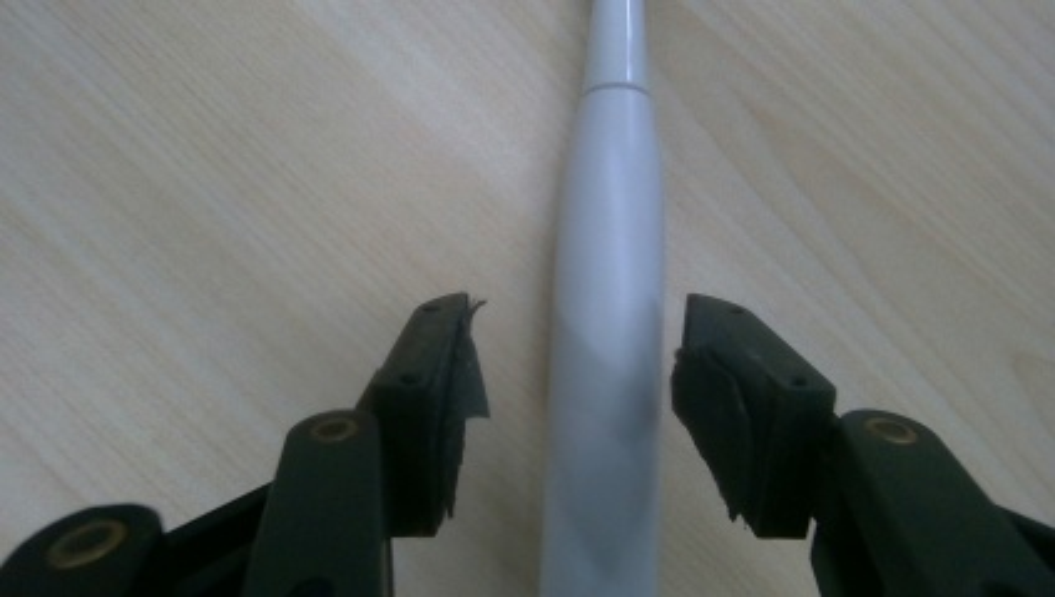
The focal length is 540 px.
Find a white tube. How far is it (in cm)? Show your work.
Location: (603, 476)
Opposite edges: (555, 297), (662, 300)
Span in pixels = √((662 - 555)² + (300 - 297)²) = 107 px
Real span ≈ 2.4 cm
Distance = focal length · real span / span in pixels = 540 · 2.4 / 107 = 12.1 cm
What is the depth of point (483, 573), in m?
0.134
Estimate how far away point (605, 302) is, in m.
0.119
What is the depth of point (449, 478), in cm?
7.7
